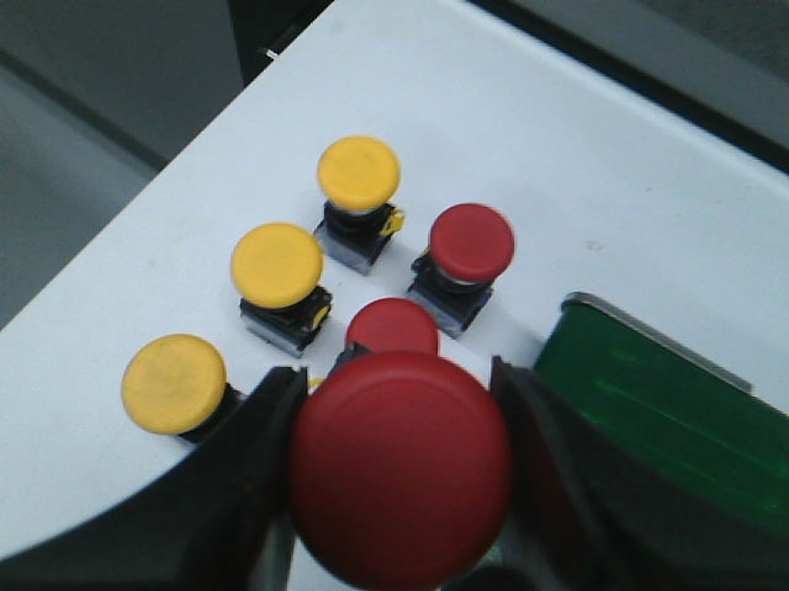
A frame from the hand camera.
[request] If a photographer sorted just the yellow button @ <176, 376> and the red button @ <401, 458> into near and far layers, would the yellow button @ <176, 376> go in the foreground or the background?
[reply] the background
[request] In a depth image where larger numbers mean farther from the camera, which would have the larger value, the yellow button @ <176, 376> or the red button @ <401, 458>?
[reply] the yellow button
